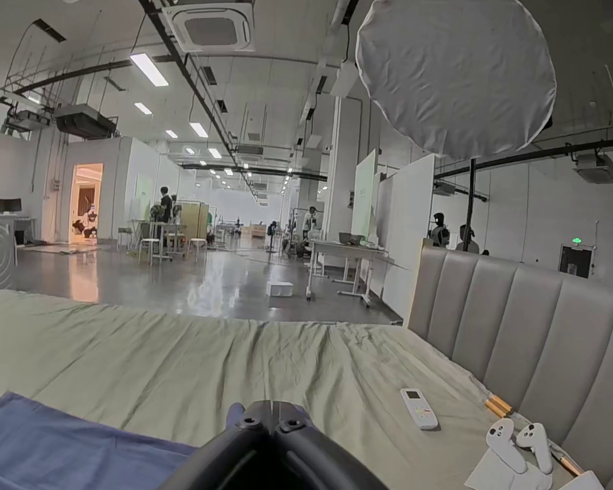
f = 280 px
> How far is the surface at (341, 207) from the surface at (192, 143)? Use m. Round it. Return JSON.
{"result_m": 4.7}
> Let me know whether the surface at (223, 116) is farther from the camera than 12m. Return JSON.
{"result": false}
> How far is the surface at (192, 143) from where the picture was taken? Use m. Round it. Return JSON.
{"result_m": 7.3}
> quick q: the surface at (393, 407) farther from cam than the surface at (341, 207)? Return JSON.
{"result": false}
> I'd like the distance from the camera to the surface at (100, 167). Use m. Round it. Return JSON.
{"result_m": 5.9}
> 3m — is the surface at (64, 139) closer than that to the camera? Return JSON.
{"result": false}
